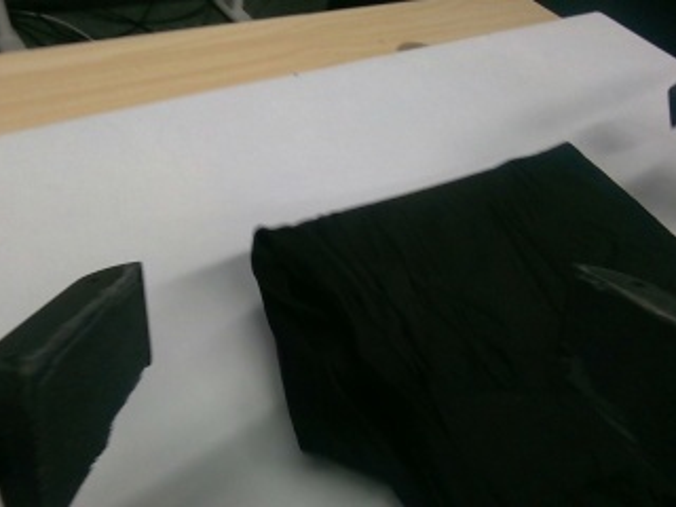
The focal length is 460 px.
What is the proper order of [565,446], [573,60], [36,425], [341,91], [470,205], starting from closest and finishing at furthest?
[36,425] → [565,446] → [470,205] → [341,91] → [573,60]

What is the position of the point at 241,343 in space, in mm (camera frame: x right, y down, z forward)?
(-35, 32, 163)

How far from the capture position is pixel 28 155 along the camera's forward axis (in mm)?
189

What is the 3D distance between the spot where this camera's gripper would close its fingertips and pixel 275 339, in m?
0.059

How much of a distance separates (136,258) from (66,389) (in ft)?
0.384

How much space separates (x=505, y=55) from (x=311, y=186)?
0.241m

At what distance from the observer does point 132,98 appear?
0.262m

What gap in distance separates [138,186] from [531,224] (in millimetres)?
186

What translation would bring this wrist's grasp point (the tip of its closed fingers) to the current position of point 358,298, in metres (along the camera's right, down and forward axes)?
(0.004, 0.010, 0.065)

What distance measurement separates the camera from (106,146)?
0.204 metres

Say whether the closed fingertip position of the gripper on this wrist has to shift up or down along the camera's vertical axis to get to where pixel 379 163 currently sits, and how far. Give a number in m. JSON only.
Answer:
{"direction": "up", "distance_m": 0.055}

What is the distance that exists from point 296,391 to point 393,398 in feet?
0.109

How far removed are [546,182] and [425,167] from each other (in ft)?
0.213

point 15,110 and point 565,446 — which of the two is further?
point 15,110

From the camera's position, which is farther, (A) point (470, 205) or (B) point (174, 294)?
(A) point (470, 205)

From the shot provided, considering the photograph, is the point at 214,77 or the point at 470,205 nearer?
the point at 470,205

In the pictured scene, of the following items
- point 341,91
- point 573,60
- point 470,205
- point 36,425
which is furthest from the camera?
point 573,60

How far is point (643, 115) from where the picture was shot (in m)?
0.361

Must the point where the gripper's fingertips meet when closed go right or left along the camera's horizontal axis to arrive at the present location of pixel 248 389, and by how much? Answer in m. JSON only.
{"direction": "left", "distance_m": 0.034}

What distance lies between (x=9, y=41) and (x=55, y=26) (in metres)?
0.168

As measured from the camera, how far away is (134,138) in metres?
0.212

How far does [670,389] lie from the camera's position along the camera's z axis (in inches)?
2.63

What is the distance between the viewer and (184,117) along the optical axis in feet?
0.756

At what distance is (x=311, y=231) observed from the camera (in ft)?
0.639

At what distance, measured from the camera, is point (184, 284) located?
17.2cm

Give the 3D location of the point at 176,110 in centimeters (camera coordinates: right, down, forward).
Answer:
(-8.3, -7.3, 23.2)

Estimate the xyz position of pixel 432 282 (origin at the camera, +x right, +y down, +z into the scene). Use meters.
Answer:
(0.039, 0.012, 0.194)
